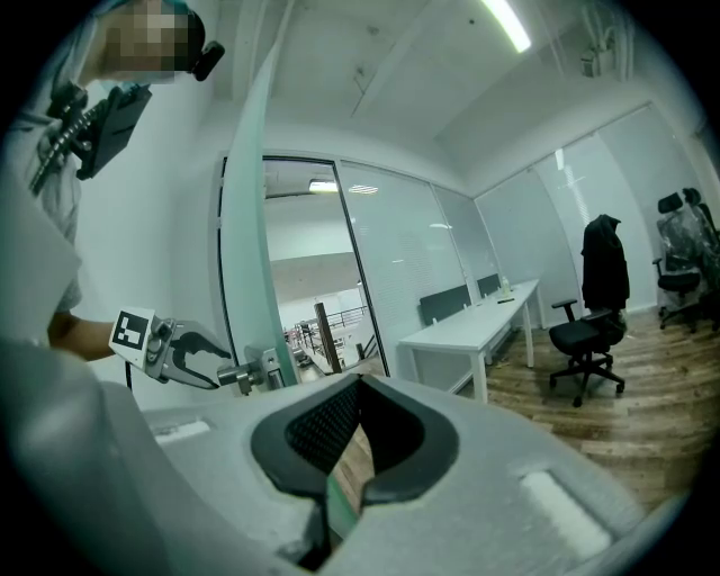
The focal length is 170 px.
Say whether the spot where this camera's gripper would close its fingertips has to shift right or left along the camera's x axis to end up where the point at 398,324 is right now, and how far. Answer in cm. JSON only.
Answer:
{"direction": "right", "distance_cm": 26.7}

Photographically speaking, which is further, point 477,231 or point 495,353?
point 477,231

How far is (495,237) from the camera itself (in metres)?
2.270

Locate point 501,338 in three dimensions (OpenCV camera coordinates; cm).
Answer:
(205.4, 75.0, 207.2)

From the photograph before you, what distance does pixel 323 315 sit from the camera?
2.756 metres

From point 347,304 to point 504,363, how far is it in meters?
3.251

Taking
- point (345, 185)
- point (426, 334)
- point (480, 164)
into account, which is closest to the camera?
point (426, 334)

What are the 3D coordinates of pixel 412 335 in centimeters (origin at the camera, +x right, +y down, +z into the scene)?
(36.0, 35.5, 120.2)

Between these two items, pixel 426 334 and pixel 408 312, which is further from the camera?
pixel 408 312

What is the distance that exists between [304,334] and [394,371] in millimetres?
2796

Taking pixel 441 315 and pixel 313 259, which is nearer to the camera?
pixel 441 315

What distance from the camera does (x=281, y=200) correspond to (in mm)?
2822

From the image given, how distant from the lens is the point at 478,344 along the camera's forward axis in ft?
2.194

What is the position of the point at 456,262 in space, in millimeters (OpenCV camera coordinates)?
(1017, -278, 1720)

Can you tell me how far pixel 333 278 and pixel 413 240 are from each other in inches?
97.03

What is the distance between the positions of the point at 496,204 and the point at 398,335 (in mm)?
2658

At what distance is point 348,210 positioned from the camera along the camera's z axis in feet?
3.996

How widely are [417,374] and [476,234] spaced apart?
2110 millimetres

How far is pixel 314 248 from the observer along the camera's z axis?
9.665 ft

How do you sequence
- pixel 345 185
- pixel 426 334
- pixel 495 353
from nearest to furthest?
pixel 426 334, pixel 345 185, pixel 495 353

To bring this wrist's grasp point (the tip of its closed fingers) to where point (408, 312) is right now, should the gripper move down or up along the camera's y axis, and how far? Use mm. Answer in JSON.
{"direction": "down", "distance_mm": 137}

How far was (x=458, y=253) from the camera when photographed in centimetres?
177.2

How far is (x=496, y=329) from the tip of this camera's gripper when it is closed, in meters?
1.007

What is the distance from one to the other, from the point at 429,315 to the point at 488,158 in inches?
109.35

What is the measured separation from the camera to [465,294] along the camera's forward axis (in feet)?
5.344

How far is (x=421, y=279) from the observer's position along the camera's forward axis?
1421mm

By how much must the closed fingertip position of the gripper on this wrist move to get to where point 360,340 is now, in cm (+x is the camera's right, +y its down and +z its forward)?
(-7.7, 139.0, 443.1)
